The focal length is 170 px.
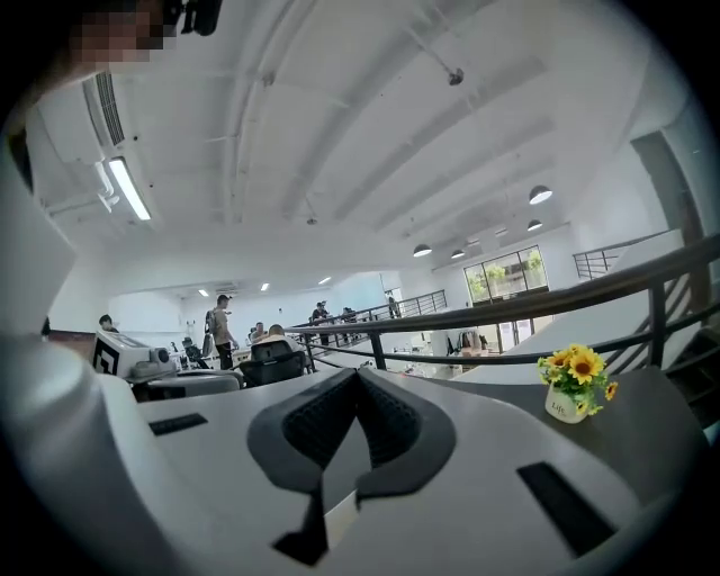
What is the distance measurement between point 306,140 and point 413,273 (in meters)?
6.092

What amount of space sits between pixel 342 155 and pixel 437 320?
3356 millimetres

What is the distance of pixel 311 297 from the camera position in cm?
656.4

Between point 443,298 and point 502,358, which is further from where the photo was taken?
point 443,298

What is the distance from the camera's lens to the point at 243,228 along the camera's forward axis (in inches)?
135.03

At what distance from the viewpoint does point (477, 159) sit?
2989mm

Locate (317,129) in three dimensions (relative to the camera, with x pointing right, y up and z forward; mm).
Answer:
(-617, 2422, 2034)

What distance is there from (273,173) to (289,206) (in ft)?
3.535

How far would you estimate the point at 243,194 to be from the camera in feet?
8.448

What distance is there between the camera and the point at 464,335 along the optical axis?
7.810m

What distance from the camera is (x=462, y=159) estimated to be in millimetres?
3041

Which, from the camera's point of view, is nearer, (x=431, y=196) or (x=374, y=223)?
(x=431, y=196)

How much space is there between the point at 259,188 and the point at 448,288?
8.217 metres

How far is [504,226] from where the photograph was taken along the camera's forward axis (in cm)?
493.7

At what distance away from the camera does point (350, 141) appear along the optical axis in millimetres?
2438

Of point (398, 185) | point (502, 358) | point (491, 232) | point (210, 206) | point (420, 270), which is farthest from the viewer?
point (420, 270)

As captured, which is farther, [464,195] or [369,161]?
[464,195]

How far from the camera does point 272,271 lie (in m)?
3.857

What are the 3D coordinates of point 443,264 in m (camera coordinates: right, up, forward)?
(3.967, 0.983, 7.286)

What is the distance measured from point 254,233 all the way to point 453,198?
569.2 centimetres

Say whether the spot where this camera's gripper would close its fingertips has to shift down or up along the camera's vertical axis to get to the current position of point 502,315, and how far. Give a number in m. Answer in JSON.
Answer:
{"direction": "down", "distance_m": 0.061}

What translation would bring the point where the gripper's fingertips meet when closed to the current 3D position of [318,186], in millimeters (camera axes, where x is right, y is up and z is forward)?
(-860, 2296, 3319)

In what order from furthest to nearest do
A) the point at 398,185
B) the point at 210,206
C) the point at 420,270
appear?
the point at 420,270 → the point at 398,185 → the point at 210,206

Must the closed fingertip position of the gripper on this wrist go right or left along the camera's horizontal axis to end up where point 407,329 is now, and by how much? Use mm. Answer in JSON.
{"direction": "right", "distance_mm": 288}

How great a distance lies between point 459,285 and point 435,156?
6.063m

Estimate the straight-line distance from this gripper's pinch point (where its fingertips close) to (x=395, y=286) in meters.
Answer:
6.745

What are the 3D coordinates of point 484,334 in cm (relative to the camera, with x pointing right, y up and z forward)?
(651.8, -249.8, 737.1)
